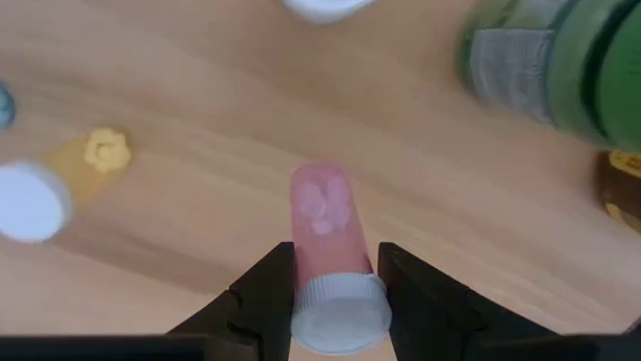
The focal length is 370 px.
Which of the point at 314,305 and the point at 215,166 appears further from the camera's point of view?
the point at 215,166

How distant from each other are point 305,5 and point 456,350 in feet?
0.354

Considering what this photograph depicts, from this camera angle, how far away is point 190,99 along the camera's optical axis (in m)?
0.167

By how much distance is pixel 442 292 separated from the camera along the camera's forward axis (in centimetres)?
7.3

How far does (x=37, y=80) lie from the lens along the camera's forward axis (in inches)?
6.30

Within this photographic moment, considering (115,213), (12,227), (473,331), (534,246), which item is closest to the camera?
(473,331)

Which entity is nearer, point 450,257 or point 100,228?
point 450,257

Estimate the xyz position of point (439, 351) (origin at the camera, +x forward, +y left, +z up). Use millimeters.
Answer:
(68, -22, -31)

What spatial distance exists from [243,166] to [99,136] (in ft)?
0.217

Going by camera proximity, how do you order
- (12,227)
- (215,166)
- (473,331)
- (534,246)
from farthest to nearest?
(534,246) → (215,166) → (12,227) → (473,331)

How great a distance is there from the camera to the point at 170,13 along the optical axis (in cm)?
15.4

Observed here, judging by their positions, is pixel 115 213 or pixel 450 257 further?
pixel 115 213

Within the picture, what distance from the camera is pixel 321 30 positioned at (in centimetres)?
15.9

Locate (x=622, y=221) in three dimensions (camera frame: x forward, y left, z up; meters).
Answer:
(0.182, -0.144, -0.020)

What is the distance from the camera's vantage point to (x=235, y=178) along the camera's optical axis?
182 millimetres

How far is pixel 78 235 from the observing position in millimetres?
236

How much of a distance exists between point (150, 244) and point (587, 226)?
0.850ft

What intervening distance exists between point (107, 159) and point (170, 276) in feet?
0.382

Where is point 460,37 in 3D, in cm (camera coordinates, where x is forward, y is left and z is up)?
(16.3, -6.0, 6.1)

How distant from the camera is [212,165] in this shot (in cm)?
17.9

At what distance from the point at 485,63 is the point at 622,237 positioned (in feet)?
0.455

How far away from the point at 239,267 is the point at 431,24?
0.610 feet

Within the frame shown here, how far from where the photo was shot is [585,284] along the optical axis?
216 millimetres
